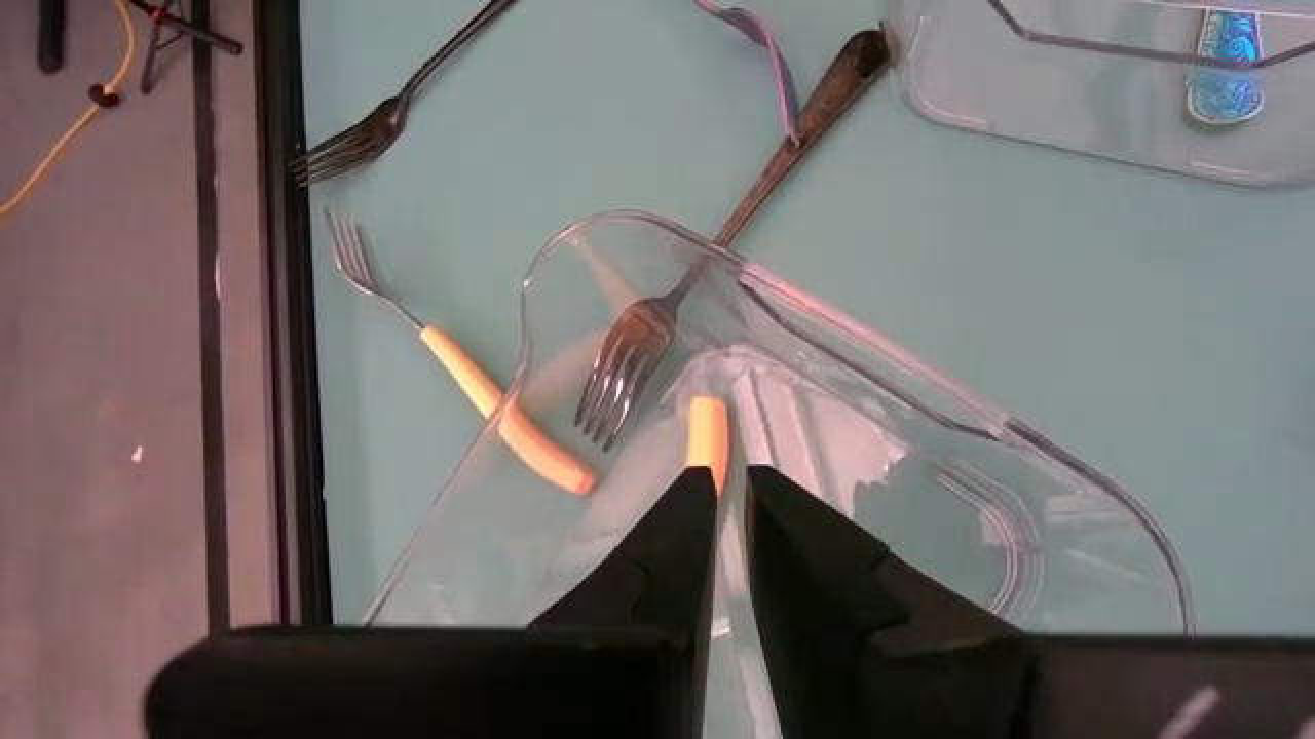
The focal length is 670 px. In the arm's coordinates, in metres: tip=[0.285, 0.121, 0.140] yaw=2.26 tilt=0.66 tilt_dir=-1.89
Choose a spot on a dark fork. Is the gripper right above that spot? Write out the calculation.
Dark fork: at (366, 136)
Spot straight below the gripper: (847, 500)
Error right in the picture ≈ -0.241 m
Error up in the picture ≈ 0.196 m
Picture right, in the arm's axes = (cos(yaw), sin(yaw)) = (cos(2.26), sin(2.26)) = (-0.636, 0.772)
Picture up, in the arm's axes = (-sin(yaw), cos(yaw)) = (-0.772, -0.636)
Move = error right * picture right + error up * picture up = -0.241 * (-0.636, 0.772) + 0.196 * (-0.772, -0.636) = (0.002, -0.311) m
Target = tip + move = (0.285, 0.121) + (0.002, -0.311) = (0.287, -0.190) m
Distance to move = sqrt(0.002^2 + (-0.311)^2) = 0.311 m
Lined up (within 0.02 m)? 0.311 >= 0.02, so no
